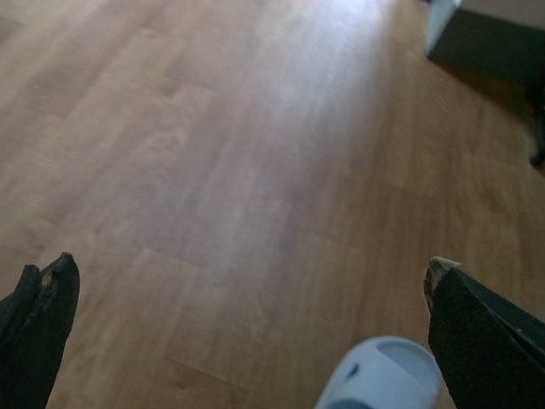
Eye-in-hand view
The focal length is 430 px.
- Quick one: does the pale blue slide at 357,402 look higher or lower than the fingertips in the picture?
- lower
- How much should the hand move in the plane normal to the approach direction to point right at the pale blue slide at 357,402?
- right: 141 millimeters; down: 340 millimeters
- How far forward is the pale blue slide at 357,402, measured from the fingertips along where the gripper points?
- 180 millimeters
